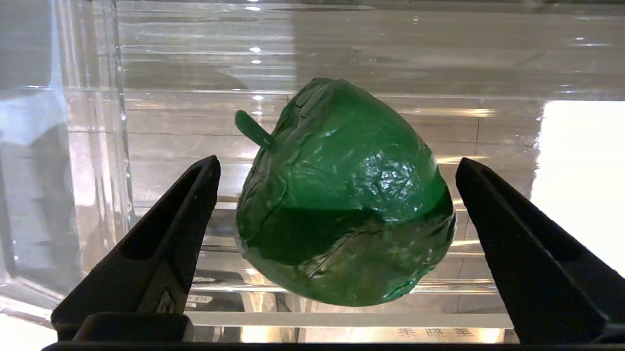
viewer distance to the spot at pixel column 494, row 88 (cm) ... 21.2
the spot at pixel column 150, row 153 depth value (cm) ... 23.3
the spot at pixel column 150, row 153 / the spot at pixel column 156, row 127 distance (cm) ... 2.0
